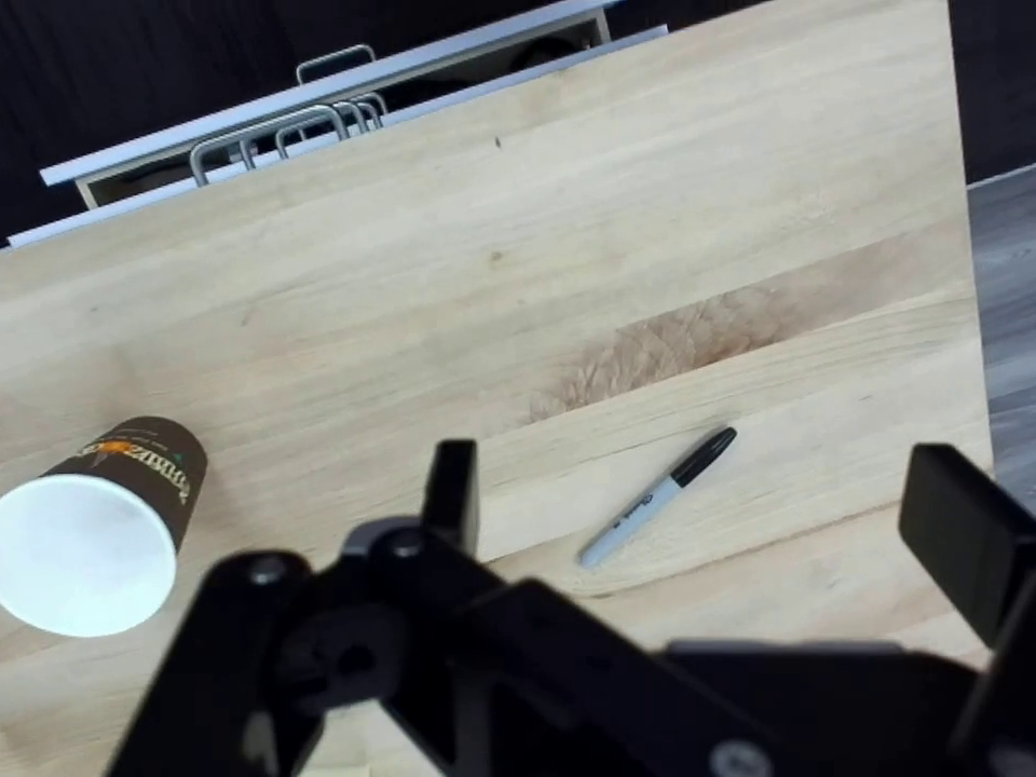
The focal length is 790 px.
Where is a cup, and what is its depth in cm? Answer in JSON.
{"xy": [78, 557], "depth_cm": 38.7}
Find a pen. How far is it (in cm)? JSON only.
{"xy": [655, 500], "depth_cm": 52.3}
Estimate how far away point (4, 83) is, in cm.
114.8
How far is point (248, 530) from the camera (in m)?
0.506
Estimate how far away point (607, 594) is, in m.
0.555
